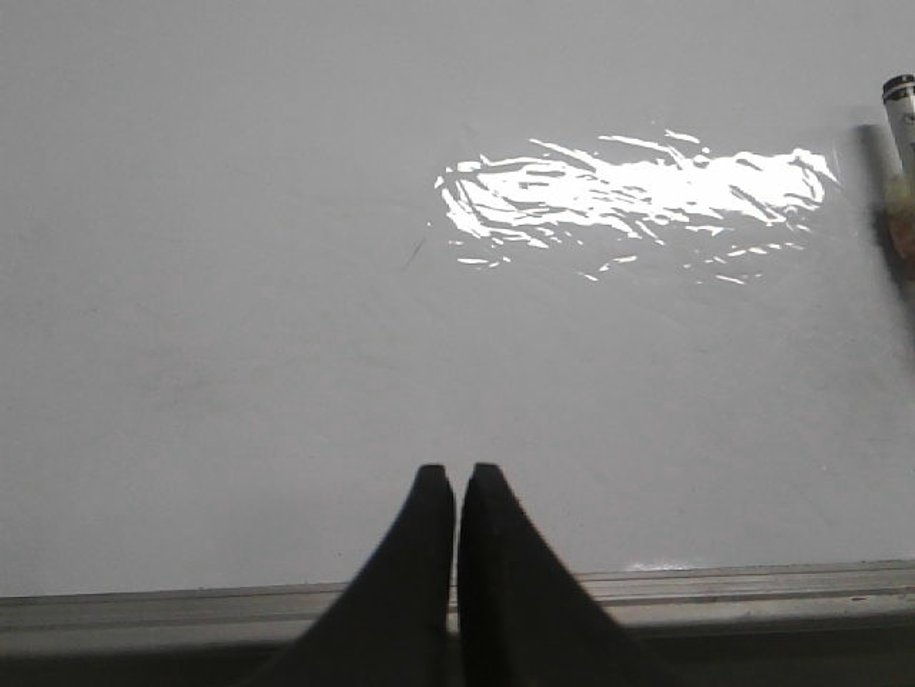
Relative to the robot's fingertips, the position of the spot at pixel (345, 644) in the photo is lower.
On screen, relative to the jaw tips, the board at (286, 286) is higher.
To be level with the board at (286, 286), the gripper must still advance 16.5 cm.
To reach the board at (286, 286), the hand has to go left.
